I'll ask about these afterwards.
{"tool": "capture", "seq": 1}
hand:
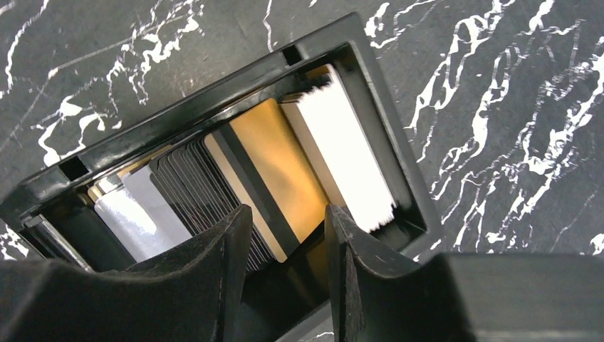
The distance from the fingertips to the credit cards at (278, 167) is 4 cm.
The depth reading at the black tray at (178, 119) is 12 cm.
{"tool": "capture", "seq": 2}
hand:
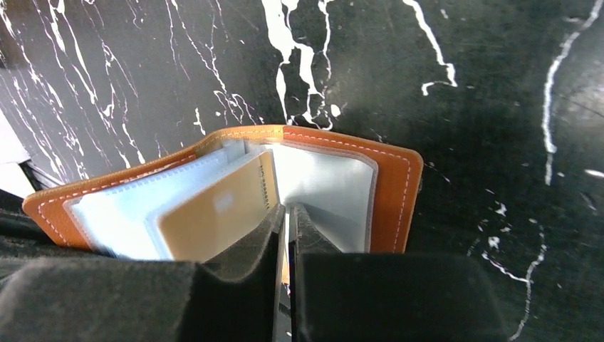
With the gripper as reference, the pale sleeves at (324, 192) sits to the right.
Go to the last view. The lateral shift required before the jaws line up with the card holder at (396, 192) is 4 cm right.
